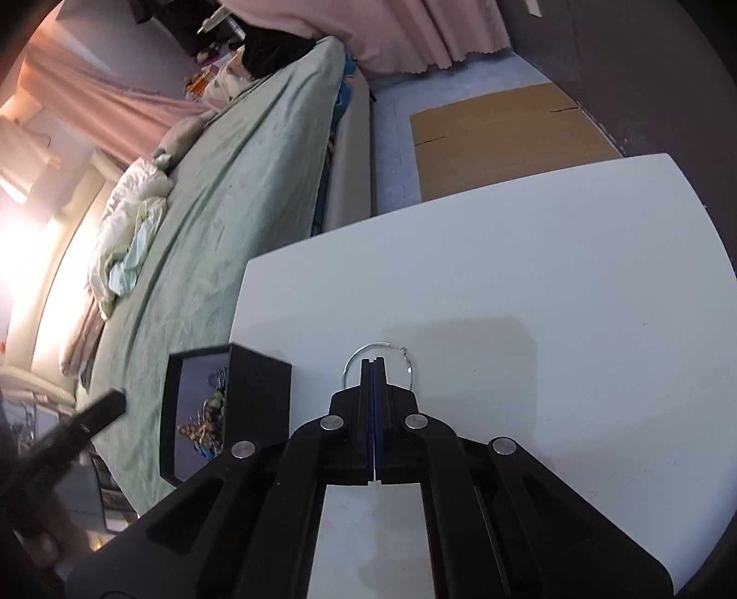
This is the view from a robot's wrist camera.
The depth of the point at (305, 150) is 0.506m.
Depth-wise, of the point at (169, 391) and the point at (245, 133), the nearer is the point at (169, 391).
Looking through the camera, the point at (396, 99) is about 1.186m away.
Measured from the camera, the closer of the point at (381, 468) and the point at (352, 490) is the point at (381, 468).
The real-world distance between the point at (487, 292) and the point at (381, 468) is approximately 0.130m.
